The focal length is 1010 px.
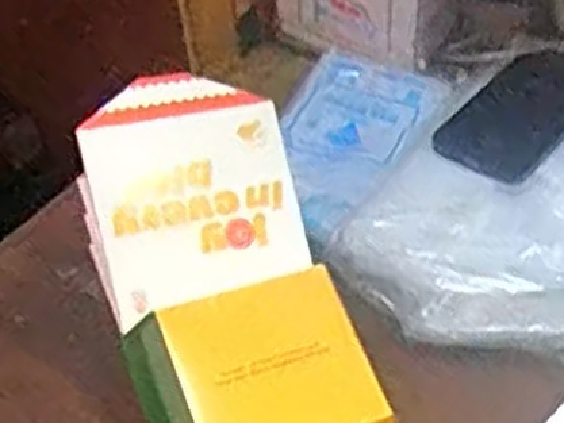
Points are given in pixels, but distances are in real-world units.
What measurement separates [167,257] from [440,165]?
219 mm

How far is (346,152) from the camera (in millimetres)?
702

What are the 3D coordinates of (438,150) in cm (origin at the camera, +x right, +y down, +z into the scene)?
(10.7, -4.2, 68.4)

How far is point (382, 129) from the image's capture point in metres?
0.716

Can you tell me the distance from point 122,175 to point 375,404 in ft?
0.584

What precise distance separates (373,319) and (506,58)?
246 millimetres

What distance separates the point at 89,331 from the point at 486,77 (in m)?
0.328

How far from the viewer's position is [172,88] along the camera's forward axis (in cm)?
55.9

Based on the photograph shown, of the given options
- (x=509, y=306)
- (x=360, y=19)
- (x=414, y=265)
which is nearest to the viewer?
(x=509, y=306)

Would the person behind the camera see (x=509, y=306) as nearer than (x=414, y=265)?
Yes

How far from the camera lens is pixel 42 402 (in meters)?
0.613

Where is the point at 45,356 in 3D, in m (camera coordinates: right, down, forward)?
(-0.139, 0.086, 0.623)

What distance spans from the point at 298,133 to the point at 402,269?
0.152 metres

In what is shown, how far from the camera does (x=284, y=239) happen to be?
0.566m

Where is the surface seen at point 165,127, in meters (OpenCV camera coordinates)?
(-0.060, -0.044, 0.547)

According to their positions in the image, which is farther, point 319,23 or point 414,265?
point 319,23

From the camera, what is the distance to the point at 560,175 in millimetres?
664

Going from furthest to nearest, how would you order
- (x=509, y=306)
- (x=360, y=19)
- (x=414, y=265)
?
(x=360, y=19) → (x=414, y=265) → (x=509, y=306)

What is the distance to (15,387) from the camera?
2.018ft

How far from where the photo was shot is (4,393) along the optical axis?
0.612m

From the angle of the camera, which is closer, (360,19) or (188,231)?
(188,231)

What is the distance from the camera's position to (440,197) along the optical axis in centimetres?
64.9

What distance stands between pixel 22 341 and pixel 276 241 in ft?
0.577
